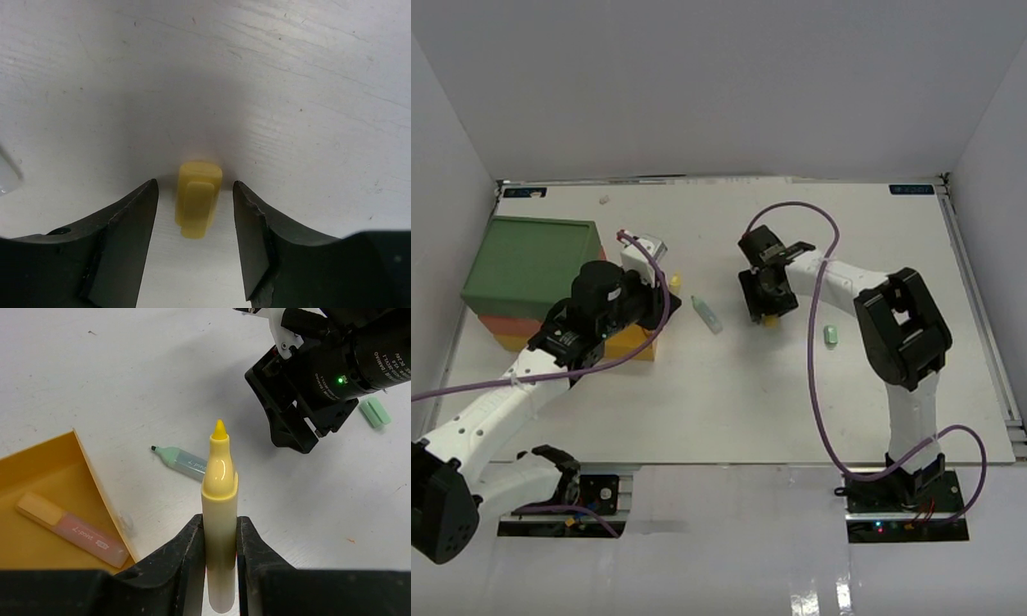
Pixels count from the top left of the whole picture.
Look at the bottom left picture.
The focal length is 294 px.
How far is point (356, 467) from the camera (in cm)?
38.7
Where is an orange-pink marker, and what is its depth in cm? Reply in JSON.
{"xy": [71, 529], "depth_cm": 28.0}
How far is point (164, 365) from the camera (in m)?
0.37
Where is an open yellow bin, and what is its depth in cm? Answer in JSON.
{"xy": [30, 483], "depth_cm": 29.2}
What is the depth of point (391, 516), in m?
0.38
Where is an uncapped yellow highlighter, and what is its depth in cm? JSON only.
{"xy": [220, 476], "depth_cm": 10.6}
